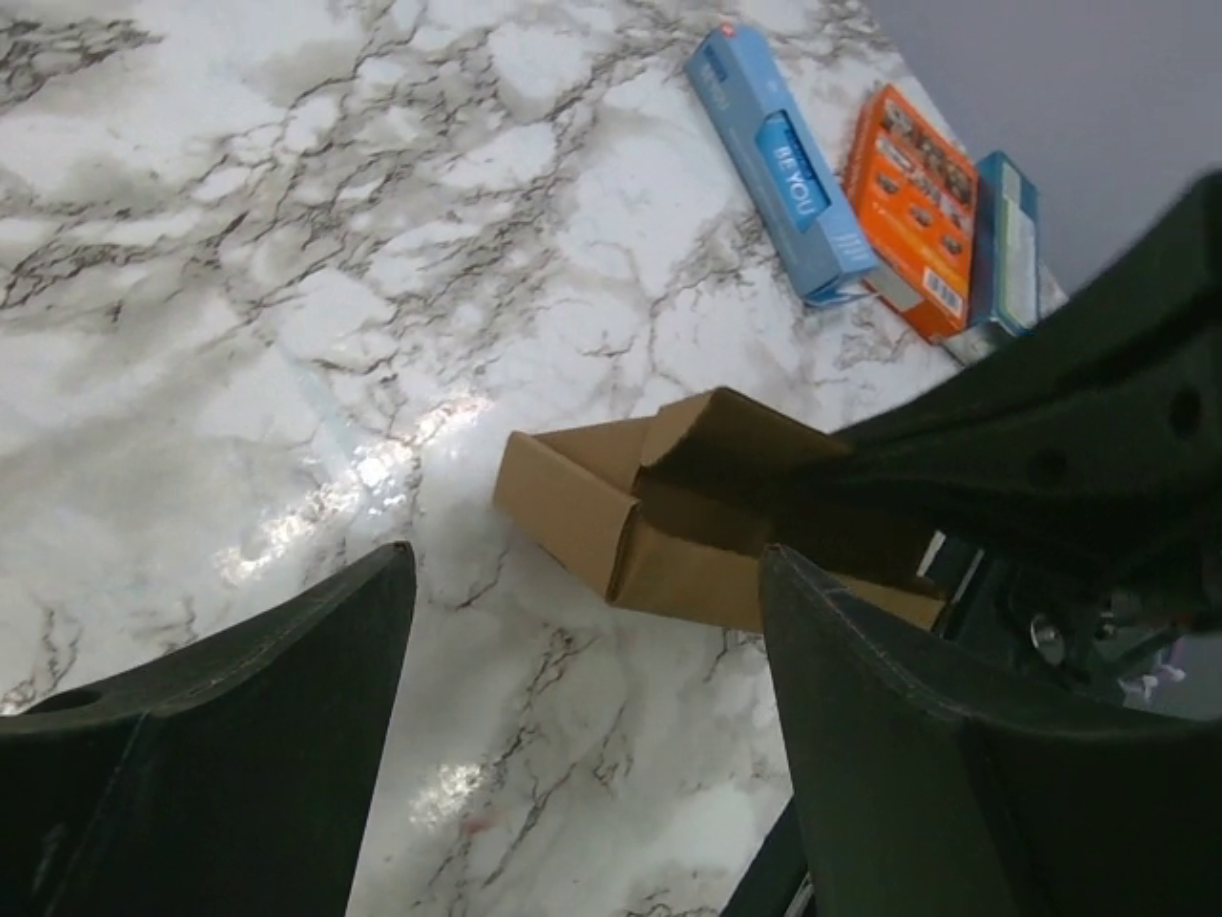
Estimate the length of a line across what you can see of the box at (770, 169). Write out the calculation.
Actual size ≈ 4.5 cm
Opposite edges: (745, 182), (815, 147)
Size in the image = sqrt((815 - 745)^2 + (182 - 147)^2) = 78 px
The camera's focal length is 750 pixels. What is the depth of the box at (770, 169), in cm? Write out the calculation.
Distance from the camera = focal length * actual size / size in the image = 750 * 4.5 / 78 = 43.3 cm
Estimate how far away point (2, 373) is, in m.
0.207
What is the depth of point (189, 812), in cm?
7.3
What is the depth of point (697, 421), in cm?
17.4
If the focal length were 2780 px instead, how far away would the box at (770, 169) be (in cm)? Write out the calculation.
Distance from the camera = focal length * actual size / size in the image = 2780 * 4.5 / 78 = 160.4 cm
